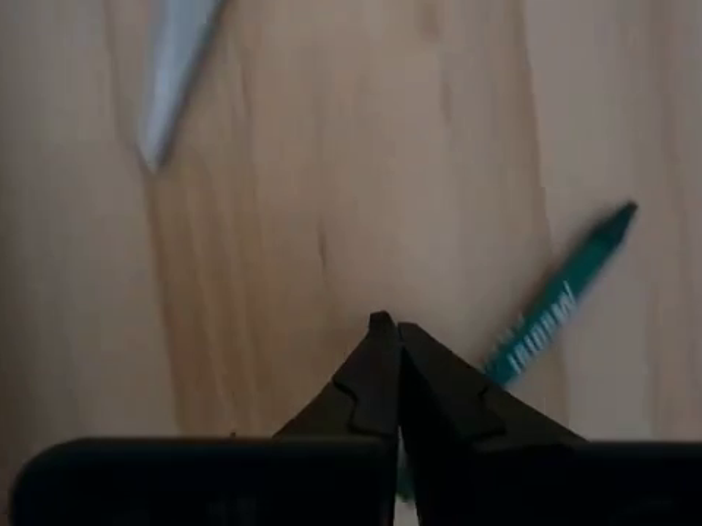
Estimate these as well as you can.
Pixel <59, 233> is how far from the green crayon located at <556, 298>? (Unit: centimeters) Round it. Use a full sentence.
The estimated distance from pixel <59, 233> to the green crayon located at <556, 298> is 11 cm.
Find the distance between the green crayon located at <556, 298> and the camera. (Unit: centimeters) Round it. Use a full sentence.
The depth of the green crayon located at <556, 298> is 11 cm.
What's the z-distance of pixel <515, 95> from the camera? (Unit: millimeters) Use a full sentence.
Pixel <515, 95> sits 106 mm from the camera.
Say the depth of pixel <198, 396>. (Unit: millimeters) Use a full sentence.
Measured from the camera, pixel <198, 396> is 100 mm away.
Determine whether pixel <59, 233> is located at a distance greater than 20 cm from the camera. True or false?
false
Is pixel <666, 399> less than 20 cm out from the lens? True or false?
true
